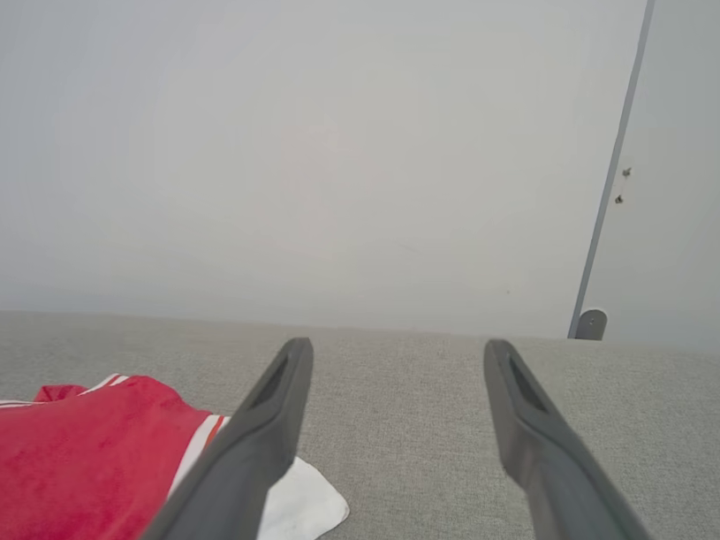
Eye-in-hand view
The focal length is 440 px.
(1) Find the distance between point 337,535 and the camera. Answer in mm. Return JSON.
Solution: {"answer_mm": 253}
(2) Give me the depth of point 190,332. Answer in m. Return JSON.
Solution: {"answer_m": 0.462}
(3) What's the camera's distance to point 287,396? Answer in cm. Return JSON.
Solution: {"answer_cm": 9.4}
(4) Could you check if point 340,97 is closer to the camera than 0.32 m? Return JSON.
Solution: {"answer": false}
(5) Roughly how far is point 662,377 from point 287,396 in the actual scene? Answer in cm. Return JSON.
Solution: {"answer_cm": 40.7}
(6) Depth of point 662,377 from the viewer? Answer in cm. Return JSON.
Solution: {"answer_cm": 37.3}
